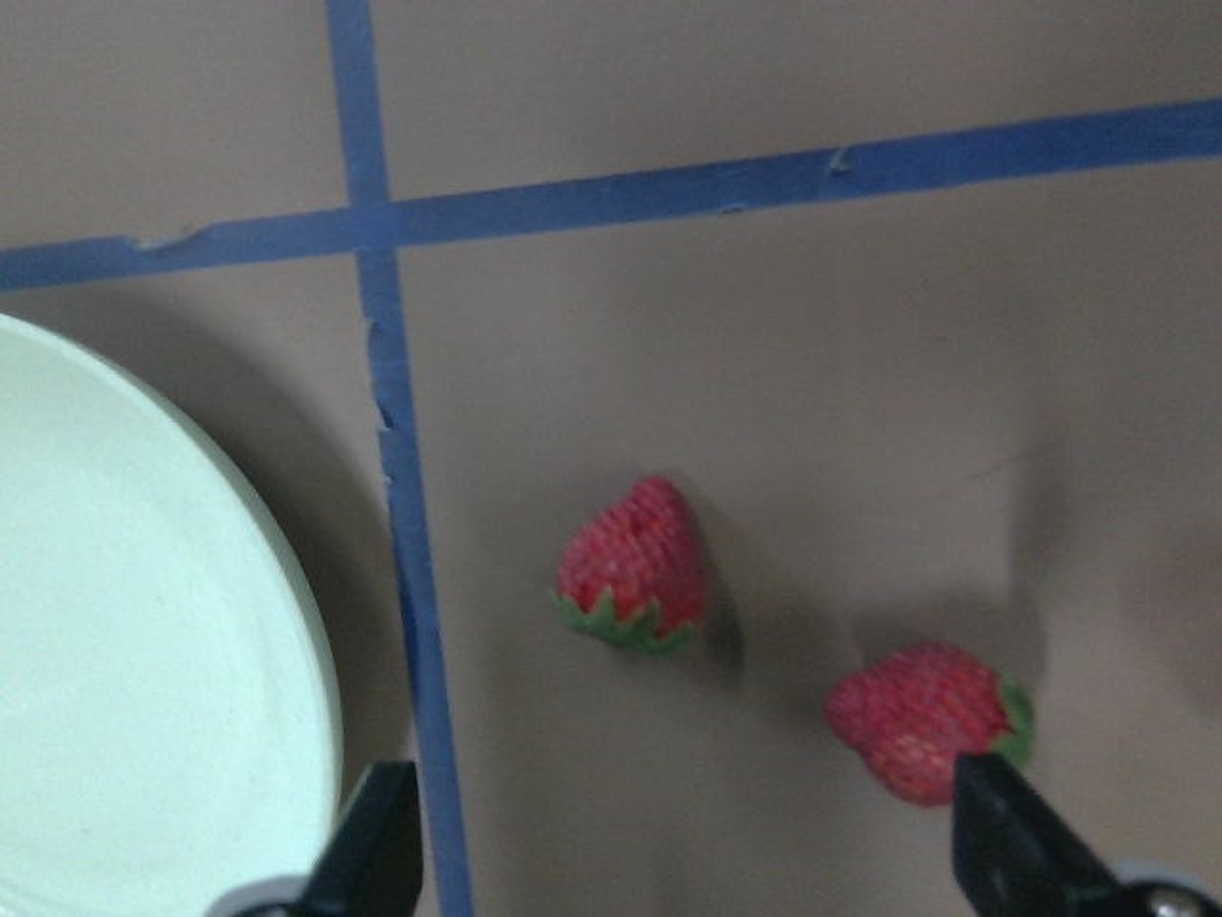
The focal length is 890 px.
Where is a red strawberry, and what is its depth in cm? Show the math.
Location: (927, 705)
Edge pixels: (863, 758), (1011, 680)
Apparent size = √((1011 - 863)² + (758 - 680)²) = 167 px
True size ≈ 3.2 cm
Distance from the camera = focal length × true size / apparent size = 890 × 3.2 / 167 = 17.1 cm
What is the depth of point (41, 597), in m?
0.233
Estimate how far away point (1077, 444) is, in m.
0.175
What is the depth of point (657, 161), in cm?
17.9
